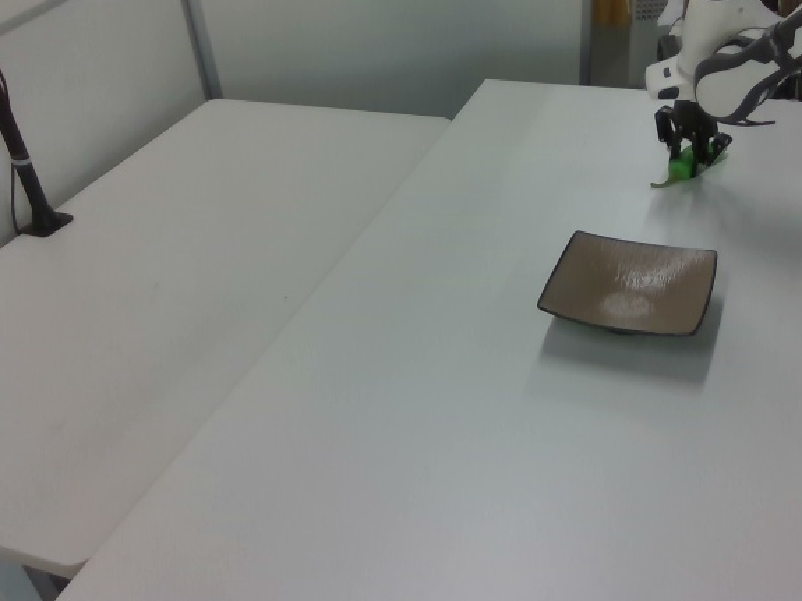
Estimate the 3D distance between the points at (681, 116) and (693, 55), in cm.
12.8
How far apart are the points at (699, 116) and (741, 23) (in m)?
0.182
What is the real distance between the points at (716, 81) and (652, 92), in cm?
17.1
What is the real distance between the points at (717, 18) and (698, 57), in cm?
7.3
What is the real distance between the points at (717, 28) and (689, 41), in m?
0.050
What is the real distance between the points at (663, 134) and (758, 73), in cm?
34.9
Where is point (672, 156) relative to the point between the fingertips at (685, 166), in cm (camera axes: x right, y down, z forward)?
-2.4, -1.6, -0.8
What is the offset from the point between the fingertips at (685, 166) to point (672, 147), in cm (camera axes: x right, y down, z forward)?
-3.0, -3.0, -2.7
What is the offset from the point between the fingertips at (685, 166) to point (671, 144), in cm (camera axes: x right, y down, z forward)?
-3.3, -3.4, -2.9
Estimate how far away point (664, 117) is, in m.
1.467
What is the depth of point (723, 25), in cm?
123.1
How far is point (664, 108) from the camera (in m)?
1.465
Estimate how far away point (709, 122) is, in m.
1.388
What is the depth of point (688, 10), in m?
1.258
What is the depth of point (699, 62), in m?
1.292
